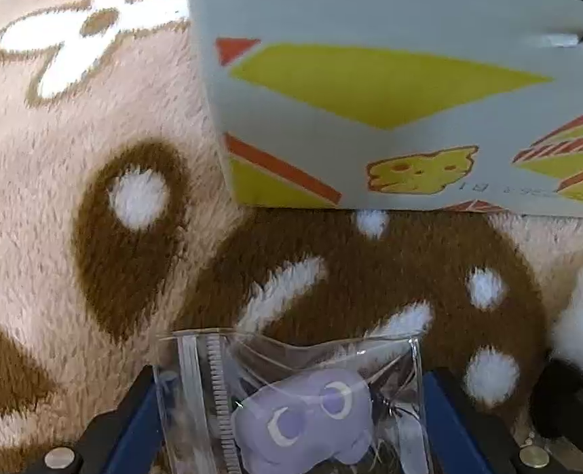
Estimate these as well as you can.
d(the spot at pixel (239, 101), the spot at pixel (491, 102)) (cm) = 5.0
Euclidean the spot at pixel (460, 369)–the spot at pixel (319, 415) (cm) = 4.7
point-to-point distance the spot at pixel (113, 168)–the spot at pixel (281, 336) (cm) = 7.5
range to the spot at pixel (460, 369) (cm) = 11.7
measured depth of the spot at pixel (491, 102) (cm) = 7.4
camera depth of the spot at pixel (281, 336) (cm) = 11.8
the spot at pixel (239, 101) depth (cm) = 7.7
